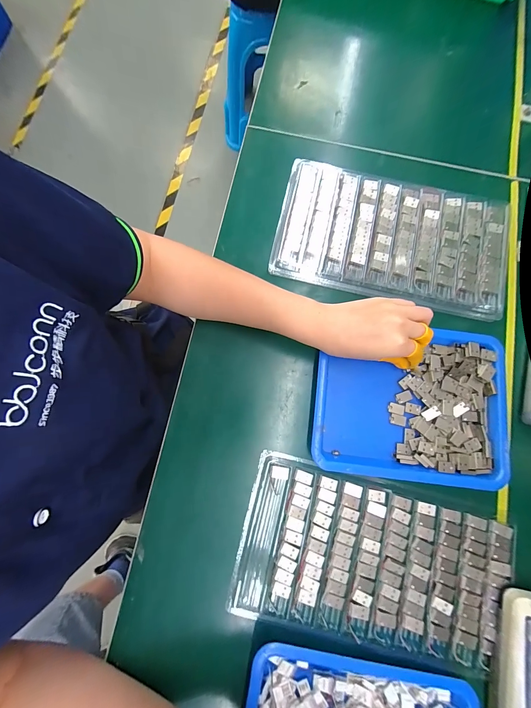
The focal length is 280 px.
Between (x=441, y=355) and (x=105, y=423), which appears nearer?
(x=105, y=423)

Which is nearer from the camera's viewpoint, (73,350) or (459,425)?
(73,350)

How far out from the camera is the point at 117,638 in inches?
11.46

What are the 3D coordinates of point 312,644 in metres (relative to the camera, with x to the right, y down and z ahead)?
(0.047, 0.287, 0.278)

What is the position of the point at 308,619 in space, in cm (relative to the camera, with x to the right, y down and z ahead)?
(4.5, 27.6, 29.3)

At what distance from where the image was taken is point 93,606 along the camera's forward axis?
70.4 cm

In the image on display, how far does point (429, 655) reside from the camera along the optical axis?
29.0cm

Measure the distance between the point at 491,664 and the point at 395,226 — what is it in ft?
1.618

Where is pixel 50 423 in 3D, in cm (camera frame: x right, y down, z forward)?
(-13.9, 4.5, 18.4)

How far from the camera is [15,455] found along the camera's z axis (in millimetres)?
165

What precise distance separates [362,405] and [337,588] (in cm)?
19.4

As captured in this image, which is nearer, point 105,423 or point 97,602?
point 105,423

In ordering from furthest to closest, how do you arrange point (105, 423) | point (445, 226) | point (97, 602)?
point (97, 602) > point (445, 226) > point (105, 423)

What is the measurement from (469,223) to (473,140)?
0.615 feet

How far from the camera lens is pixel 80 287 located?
233mm

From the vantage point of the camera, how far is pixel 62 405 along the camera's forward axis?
0.191 meters

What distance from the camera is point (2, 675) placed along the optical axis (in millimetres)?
259

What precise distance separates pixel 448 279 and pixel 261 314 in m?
0.248

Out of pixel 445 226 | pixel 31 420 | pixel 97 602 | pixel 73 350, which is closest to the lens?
pixel 31 420

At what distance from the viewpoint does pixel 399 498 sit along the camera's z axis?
31.6cm

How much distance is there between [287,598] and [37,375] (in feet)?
1.029

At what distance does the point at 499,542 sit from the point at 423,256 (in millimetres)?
338

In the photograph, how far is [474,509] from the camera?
317mm
